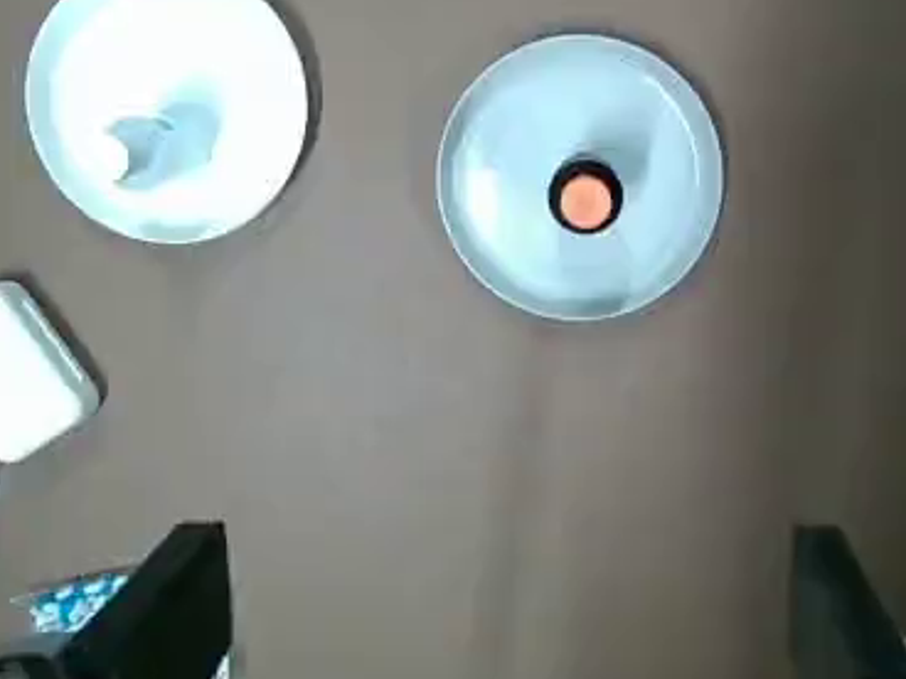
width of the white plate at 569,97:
183 mm.
